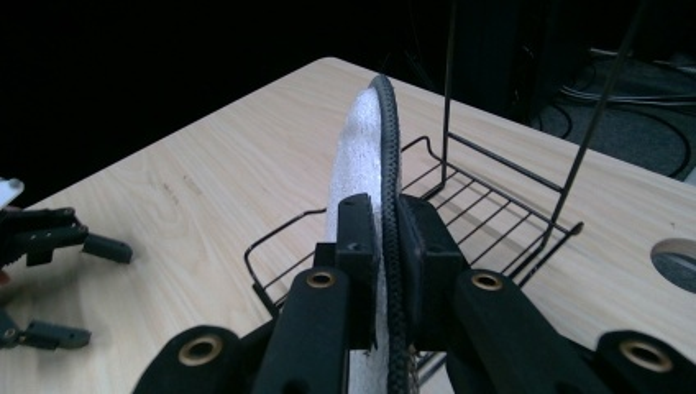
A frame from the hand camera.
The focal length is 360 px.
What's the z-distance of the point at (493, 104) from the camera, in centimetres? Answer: 131.0 centimetres
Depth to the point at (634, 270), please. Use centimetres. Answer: 25.6 centimetres
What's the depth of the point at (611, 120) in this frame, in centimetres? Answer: 134.2 centimetres
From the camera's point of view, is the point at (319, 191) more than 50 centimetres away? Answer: no
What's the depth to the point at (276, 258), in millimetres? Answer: 320 millimetres
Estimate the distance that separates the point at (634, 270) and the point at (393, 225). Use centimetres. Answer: 25.6 centimetres
